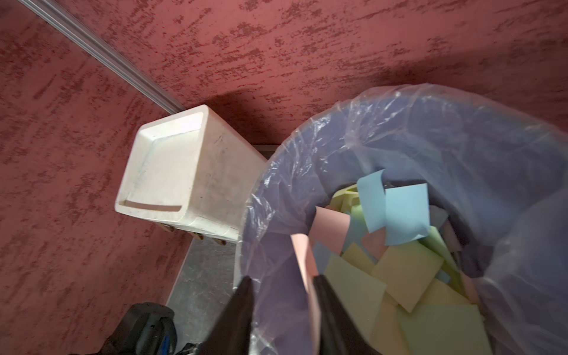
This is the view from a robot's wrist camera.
Is the blue sticky note at pixel 369,184 less wide than 8 cm?
a) No
b) Yes
Answer:
b
From the blue sticky note at pixel 369,184, in which camera directions and by how much does the pink sticky note at pixel 330,226 lie? Left/right, up/down, forward/back please.
a) 5.1 cm to the right / 5.4 cm up / 0.7 cm forward
b) 5.1 cm to the left / 5.4 cm down / 0.7 cm forward
c) 5.1 cm to the left / 5.4 cm up / 0.7 cm forward
d) 5.1 cm to the right / 5.4 cm down / 0.7 cm forward
Answer:
b
is the pink sticky note at pixel 330,226 too wide for a gripper opening of 7 cm?
a) Yes
b) No
Answer:
b
